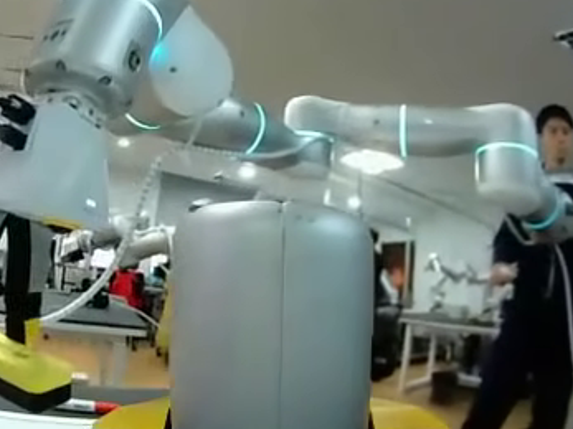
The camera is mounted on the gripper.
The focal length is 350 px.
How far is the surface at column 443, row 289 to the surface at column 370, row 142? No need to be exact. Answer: I'd say 337 cm.
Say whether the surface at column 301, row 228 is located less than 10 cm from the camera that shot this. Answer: Yes
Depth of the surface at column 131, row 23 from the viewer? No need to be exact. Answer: 21 cm from the camera.
